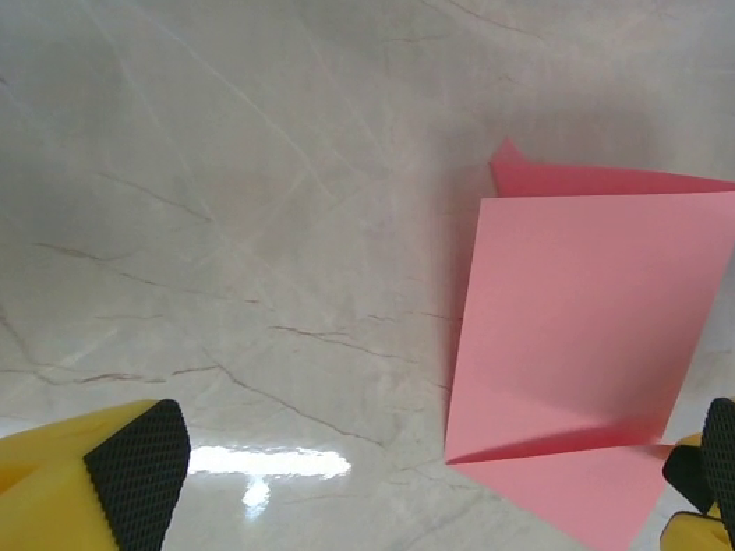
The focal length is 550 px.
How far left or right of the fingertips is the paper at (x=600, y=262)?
4.8 centimetres to the right
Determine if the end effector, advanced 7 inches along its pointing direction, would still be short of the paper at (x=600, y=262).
No
